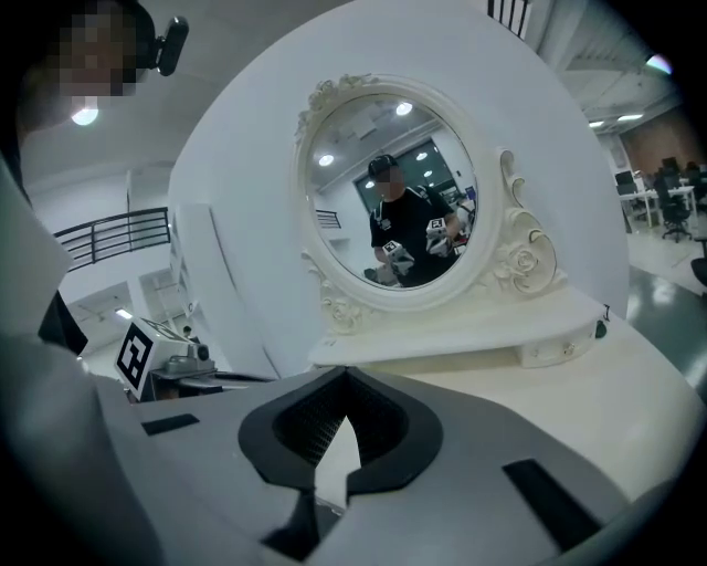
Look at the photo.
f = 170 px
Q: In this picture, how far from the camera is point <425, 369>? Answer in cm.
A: 37.6 centimeters.
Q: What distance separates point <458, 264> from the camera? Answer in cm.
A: 34.4 centimeters.
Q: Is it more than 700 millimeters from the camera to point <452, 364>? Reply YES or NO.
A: NO.
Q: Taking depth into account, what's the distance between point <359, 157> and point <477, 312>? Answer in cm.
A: 50.6 centimeters.
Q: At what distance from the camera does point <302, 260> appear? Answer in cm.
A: 57.9 centimeters.
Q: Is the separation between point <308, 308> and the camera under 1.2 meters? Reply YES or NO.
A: YES.
